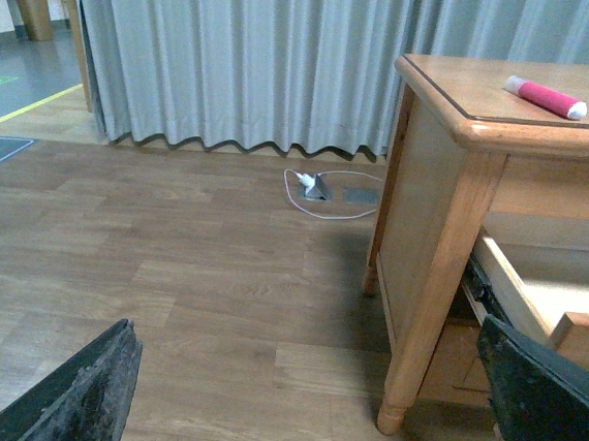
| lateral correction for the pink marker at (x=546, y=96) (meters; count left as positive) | -0.270 |
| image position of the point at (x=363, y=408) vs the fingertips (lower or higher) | lower |
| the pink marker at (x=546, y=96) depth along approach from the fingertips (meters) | 0.347 |
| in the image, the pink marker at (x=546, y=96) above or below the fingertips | above |
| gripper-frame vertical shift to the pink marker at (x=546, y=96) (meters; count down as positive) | -0.003 |
